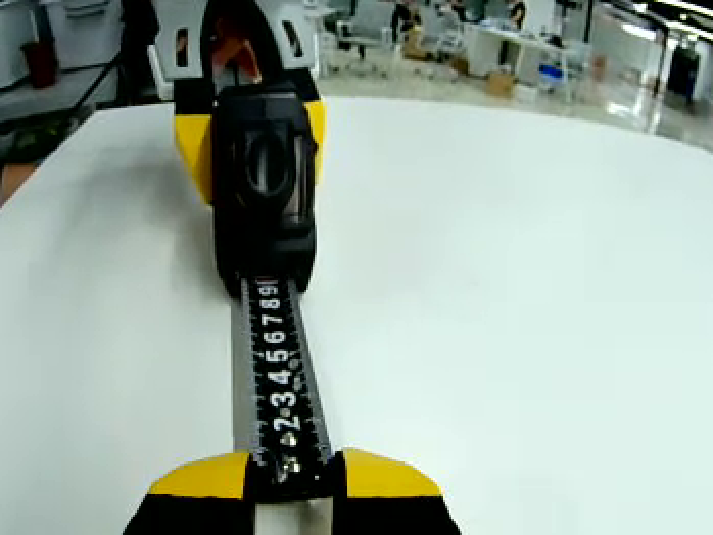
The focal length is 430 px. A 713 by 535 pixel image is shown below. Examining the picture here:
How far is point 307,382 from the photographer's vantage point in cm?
13.9

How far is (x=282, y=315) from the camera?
170mm

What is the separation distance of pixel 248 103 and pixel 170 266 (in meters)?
0.096

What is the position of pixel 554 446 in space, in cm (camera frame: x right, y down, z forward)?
(7.8, 6.9, 14.5)

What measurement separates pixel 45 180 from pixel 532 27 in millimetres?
5761

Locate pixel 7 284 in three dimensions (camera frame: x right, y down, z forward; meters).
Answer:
(-0.189, 0.014, 0.181)

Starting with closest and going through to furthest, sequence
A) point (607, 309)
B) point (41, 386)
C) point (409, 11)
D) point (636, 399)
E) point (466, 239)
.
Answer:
point (41, 386)
point (636, 399)
point (607, 309)
point (466, 239)
point (409, 11)

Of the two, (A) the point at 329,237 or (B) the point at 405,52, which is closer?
(A) the point at 329,237

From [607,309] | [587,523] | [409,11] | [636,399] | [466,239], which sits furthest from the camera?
[409,11]

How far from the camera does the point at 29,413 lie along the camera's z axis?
12.6cm

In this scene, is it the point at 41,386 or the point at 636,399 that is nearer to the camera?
the point at 41,386

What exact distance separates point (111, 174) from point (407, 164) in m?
0.249

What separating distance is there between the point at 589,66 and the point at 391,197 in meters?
5.616

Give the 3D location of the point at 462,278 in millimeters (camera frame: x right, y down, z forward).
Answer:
(58, 7, 233)

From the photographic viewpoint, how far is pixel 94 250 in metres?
0.219

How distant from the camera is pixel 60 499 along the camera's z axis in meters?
0.103

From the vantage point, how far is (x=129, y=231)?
23.9cm

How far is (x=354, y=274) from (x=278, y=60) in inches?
5.12

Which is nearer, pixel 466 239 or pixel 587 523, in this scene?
pixel 587 523

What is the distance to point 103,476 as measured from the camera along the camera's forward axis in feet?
0.379

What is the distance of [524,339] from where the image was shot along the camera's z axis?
7.61 inches

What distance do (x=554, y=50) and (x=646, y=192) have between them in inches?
188.79

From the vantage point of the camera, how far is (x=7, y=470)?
103mm
